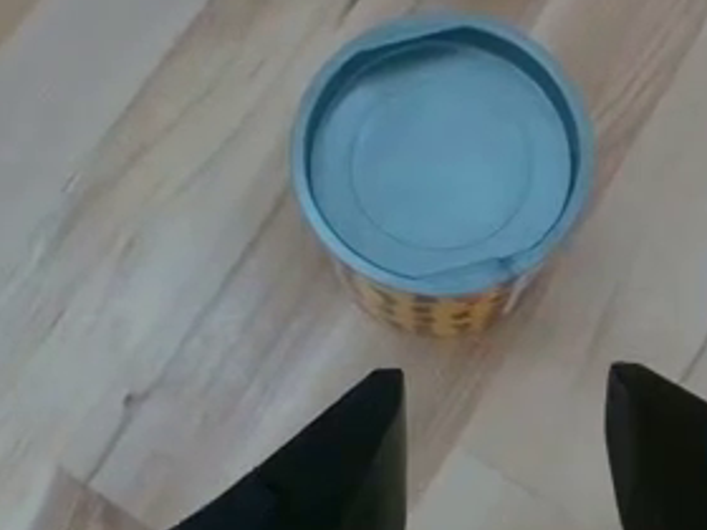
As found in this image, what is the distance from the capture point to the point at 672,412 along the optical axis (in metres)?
0.086

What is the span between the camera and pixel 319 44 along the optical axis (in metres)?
0.248

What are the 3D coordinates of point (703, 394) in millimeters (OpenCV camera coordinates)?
(95, 35, 214)

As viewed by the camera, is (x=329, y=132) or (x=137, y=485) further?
(x=137, y=485)

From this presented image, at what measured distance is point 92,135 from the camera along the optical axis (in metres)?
0.246

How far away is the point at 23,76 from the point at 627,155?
0.180 meters

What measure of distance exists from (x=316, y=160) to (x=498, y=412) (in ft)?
0.282

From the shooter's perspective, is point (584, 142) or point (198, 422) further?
point (198, 422)

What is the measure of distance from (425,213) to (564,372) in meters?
0.070

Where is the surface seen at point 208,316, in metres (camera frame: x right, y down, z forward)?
(-0.039, 0.014, 0.230)

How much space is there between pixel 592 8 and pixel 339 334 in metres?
0.125

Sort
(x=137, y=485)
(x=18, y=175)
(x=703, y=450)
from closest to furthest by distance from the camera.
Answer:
(x=703, y=450) → (x=137, y=485) → (x=18, y=175)

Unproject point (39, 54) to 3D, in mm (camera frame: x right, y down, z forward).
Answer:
(-94, -63, 254)

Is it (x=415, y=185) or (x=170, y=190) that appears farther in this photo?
(x=170, y=190)

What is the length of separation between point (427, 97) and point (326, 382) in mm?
83

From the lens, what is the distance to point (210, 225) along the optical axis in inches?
9.31

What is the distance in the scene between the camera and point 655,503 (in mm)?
85

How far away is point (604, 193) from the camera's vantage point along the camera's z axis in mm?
230

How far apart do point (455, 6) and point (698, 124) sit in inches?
3.19

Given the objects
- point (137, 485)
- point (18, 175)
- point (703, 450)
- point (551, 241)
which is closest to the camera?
point (703, 450)

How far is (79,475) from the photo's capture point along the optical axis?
223 millimetres

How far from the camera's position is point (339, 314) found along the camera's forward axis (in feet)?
0.746

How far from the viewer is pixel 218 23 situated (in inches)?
9.91
